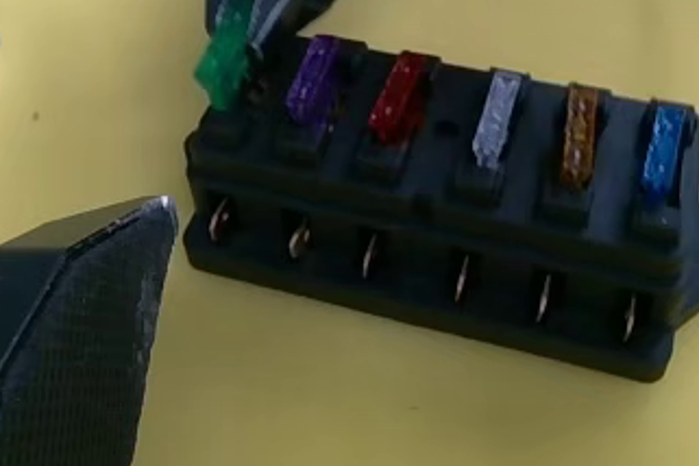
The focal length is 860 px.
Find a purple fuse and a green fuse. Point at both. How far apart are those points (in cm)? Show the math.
Purple fuse: pixel (310, 103), depth: about 14.8 cm
Green fuse: pixel (223, 70), depth: about 14.4 cm
Gap in the image plane: about 1.5 cm
Depth gap = 14.8 - 14.4 = 0.4 cm
Straight-line distance = sqrt(gap in the image plane^2 + depth gap^2) = sqrt(1.5^2 + 0.4^2) = 1.6 cm
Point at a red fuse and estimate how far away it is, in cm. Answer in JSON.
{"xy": [397, 114], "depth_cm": 14.8}
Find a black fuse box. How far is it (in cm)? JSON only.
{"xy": [408, 234], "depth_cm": 14.7}
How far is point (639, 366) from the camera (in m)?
0.147
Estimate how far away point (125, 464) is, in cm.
8.5
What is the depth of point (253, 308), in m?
0.161
